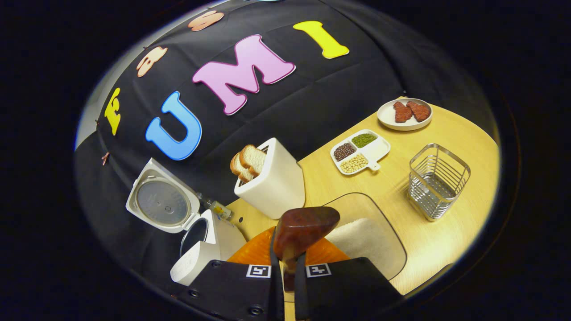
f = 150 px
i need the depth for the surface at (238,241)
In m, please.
approximately 0.299 m
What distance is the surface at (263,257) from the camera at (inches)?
approximately 3.0 in
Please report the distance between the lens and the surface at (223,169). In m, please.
approximately 0.638 m
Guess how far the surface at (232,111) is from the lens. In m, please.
approximately 0.518 m
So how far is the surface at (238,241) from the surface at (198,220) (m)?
approximately 0.169 m
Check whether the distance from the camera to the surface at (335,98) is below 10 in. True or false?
false
